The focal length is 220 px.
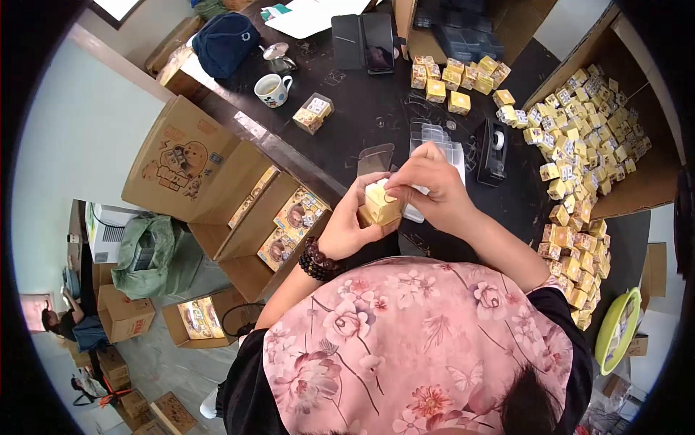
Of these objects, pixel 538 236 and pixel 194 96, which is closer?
pixel 538 236

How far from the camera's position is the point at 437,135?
44.6 cm

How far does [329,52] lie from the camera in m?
0.521

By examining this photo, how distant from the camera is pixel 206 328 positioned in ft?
2.748

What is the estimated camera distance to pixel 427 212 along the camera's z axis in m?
0.246

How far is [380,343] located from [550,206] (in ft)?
1.943

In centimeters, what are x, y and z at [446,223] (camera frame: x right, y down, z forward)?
(10.9, 0.2, 24.4)

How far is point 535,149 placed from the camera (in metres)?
0.445

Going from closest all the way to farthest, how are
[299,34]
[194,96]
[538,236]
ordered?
[538,236]
[299,34]
[194,96]

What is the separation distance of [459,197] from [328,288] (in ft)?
0.614

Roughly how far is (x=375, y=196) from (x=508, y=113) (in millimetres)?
459

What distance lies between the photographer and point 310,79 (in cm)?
52.0

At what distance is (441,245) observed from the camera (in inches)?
23.73

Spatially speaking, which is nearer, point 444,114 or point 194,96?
point 444,114

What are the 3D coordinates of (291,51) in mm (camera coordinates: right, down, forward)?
(-199, -547, 539)

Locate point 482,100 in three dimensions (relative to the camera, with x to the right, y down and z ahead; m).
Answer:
(0.356, -0.334, 0.468)

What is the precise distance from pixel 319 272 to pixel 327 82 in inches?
19.33

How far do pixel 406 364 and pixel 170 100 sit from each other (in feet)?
3.716

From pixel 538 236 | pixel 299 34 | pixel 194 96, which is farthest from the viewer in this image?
pixel 194 96

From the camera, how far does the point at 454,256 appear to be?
60.3 cm

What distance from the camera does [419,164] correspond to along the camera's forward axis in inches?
9.33

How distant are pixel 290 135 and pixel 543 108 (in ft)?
2.397
